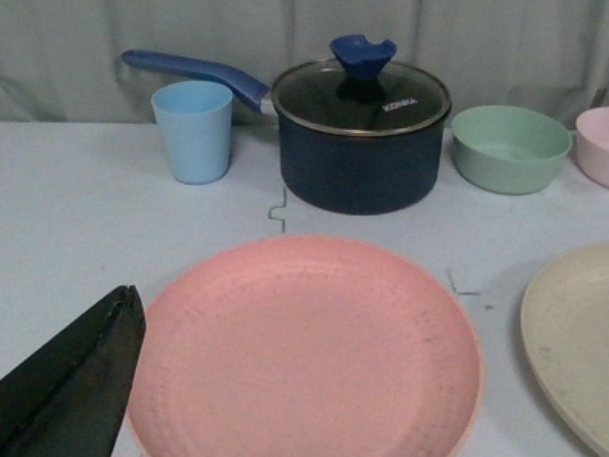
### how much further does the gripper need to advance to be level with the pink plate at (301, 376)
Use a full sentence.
Along where the gripper points, the separation between its tips and the pink plate at (301, 376) is 8.0 inches.

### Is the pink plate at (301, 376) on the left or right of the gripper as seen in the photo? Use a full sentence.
Horizontally, the pink plate at (301, 376) is offset from the gripper to the left.

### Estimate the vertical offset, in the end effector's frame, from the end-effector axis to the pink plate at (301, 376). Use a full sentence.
The TCP, moving up or down in gripper coordinates to center on the pink plate at (301, 376), needs to go 10.1 inches down.

